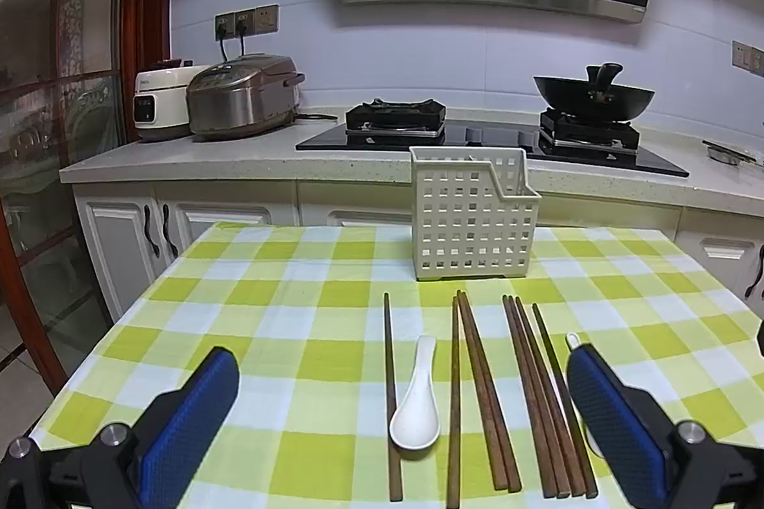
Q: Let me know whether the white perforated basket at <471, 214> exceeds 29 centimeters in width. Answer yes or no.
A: no
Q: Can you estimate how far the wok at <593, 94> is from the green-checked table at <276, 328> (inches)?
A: about 29.1 inches
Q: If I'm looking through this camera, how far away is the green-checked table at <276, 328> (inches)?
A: about 15.2 inches
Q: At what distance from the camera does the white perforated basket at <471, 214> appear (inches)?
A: about 17.4 inches
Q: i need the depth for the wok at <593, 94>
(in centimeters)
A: about 72.0 centimeters
